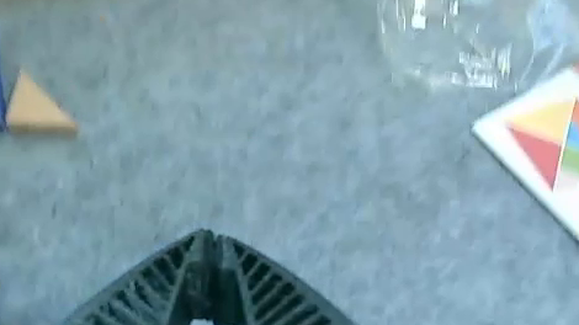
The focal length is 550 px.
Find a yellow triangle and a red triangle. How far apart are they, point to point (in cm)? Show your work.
Yellow triangle: pixel (33, 111), depth ≈ 26.6 cm
Red triangle: pixel (542, 153), depth ≈ 28.1 cm
Difference in the image plane ≈ 25.1 cm
Depth difference = 28.1 − 26.6 = 1.5 cm
Total distance = √(difference in the image plane² + depth difference²) = √(25.1² + 1.5²) = 25.1 cm
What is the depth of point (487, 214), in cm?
26.1
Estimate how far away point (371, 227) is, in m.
0.255
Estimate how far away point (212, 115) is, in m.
0.283
